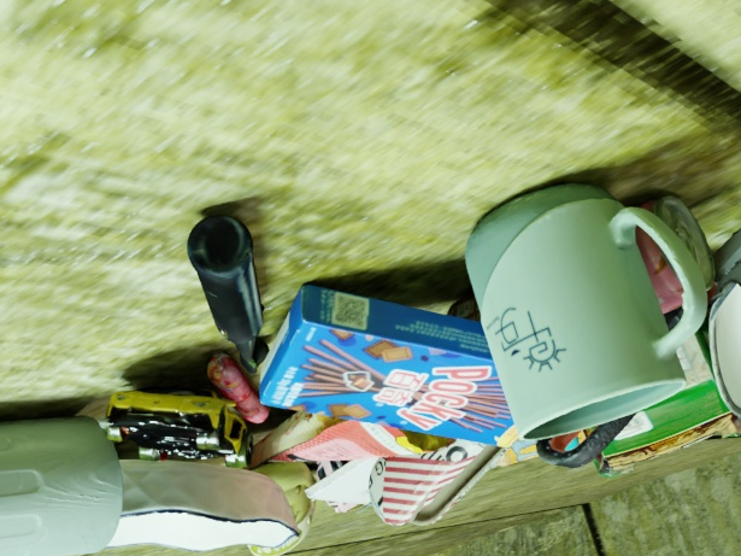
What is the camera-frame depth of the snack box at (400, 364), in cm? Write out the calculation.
Edge pixels: (257, 372), (512, 418)
Physical size across the view ≈ 14.2 cm
Apparent size = √((512 − 257)² + (418 − 372)²) = 259 px
Focal length ≈ 1110 px
Distance = focal length × physical size / apparent size = 1110 × 14.2 / 259 = 60.9 cm
